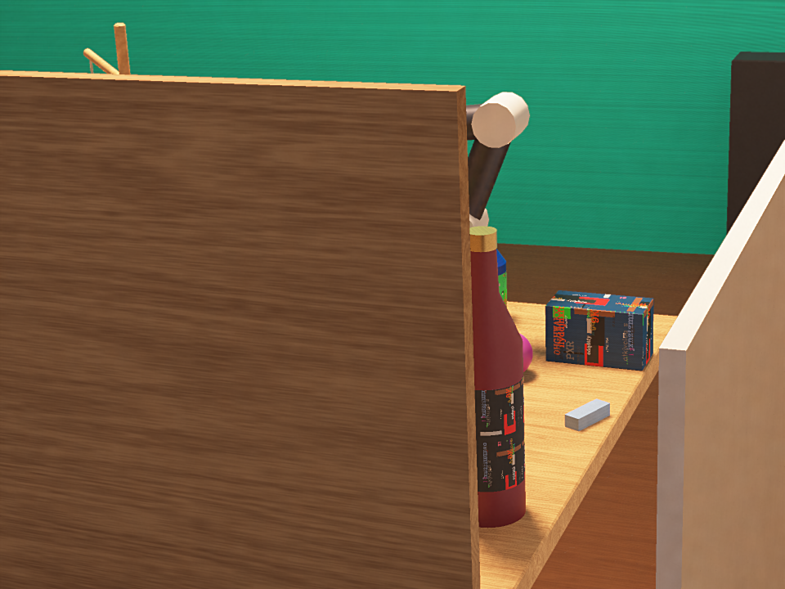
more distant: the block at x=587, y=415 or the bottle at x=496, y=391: the block
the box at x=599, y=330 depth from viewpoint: 1.88 meters
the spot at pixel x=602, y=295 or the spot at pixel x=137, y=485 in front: the spot at pixel x=137, y=485
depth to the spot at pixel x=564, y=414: 1.76 meters
